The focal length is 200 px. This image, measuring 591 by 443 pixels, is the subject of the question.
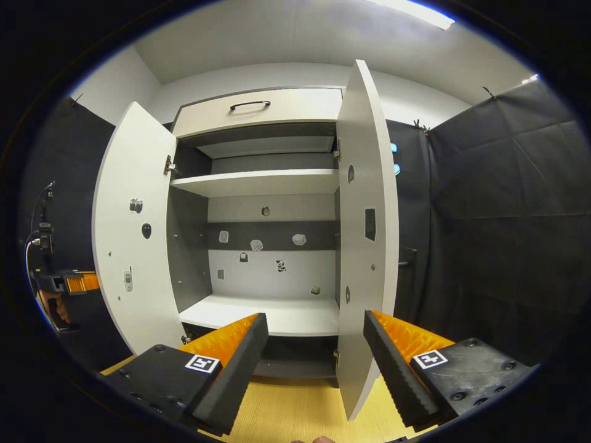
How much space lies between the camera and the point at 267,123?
0.453m

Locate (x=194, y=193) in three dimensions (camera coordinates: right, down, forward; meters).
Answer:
(-0.348, -0.109, 0.610)

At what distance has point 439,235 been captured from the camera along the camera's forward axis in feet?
2.853

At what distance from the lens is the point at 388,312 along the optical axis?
0.545 ft

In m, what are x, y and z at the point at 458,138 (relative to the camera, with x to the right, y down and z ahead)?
(0.869, -0.531, 0.705)

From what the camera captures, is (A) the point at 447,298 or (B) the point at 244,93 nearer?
(B) the point at 244,93

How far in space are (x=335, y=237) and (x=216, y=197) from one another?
489 millimetres

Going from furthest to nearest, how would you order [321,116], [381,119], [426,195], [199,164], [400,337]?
[426,195] → [199,164] → [321,116] → [381,119] → [400,337]

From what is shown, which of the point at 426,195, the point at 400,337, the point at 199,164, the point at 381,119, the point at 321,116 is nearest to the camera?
the point at 400,337

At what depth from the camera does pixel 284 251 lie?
727 millimetres

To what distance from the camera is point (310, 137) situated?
1.810 ft

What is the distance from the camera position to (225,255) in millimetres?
725

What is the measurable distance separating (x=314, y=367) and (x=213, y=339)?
60.2 cm

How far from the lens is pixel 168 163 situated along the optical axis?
425mm

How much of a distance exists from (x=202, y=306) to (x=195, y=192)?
0.426 m

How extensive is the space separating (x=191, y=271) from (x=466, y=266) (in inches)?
44.66

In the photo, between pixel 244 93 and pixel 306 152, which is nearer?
pixel 244 93

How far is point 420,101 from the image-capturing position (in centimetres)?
107.7

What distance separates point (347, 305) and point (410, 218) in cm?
82.7

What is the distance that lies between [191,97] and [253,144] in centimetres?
115.7

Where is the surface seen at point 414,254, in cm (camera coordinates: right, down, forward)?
(64.2, 20.1, 91.8)

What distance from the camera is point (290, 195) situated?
0.741m

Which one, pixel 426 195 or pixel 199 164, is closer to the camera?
pixel 199 164
